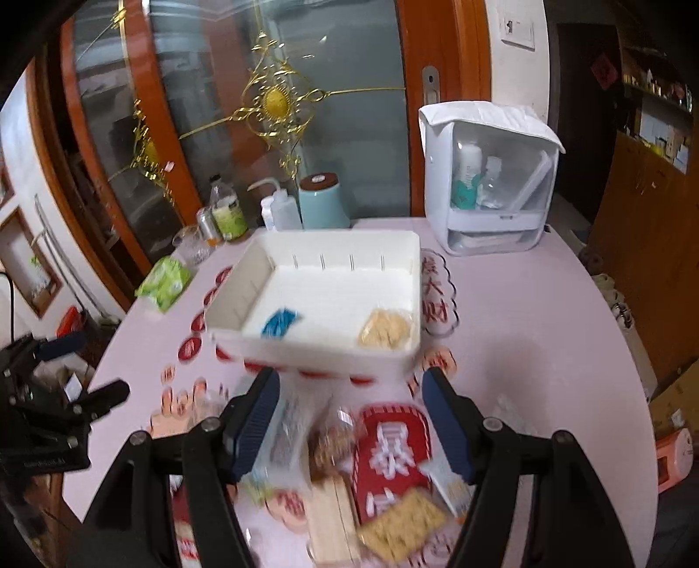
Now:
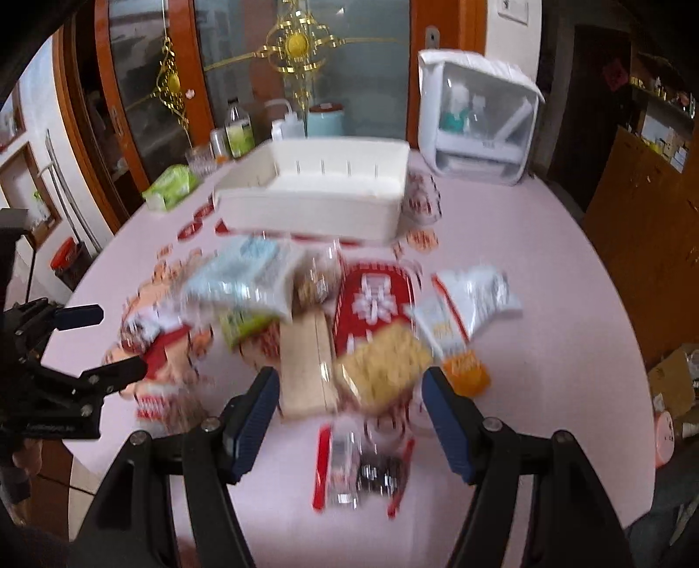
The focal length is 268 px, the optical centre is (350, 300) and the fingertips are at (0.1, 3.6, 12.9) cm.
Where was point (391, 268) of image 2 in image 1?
[407, 410]
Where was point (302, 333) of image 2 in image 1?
[323, 498]
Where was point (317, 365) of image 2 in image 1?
[341, 527]
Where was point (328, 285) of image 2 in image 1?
[343, 447]
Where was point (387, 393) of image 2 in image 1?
[404, 552]
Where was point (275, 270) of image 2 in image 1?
[288, 443]
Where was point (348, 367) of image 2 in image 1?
[370, 537]
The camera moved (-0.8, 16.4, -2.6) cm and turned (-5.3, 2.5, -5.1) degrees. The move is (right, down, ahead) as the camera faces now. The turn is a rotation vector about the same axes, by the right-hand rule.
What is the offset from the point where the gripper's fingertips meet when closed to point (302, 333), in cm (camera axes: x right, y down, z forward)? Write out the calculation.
In image 1: (323, 498)
Lens distortion: too large to triangulate
Estimated depth ≈ 29.0 cm
Right of the camera = (x - centre x) × depth / focal length = (302 - 350) × 29.0 / 268 = -5.2 cm
Down from the camera = (y - centre y) × depth / focal length = (333 - 300) × 29.0 / 268 = 3.6 cm
From the fingertips = (right, down, depth) - fingertips = (-5.2, 3.6, 29.0) - (0.1, 3.6, 12.9) = (-5.3, 0.0, 16.1) cm
If I closed now, would that point be between the fingertips? no
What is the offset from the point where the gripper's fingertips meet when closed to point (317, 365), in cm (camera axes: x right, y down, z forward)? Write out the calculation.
In image 1: (341, 527)
Lens distortion: too large to triangulate
Estimated depth ≈ 26.4 cm
Right of the camera ≈ -3.3 cm
Down from the camera ≈ 6.6 cm
From the fingertips = (right, down, depth) - fingertips = (-3.3, 6.6, 26.4) - (0.1, 3.6, 12.9) = (-3.4, 3.0, 13.5) cm
If I closed now, would that point be between the fingertips? no
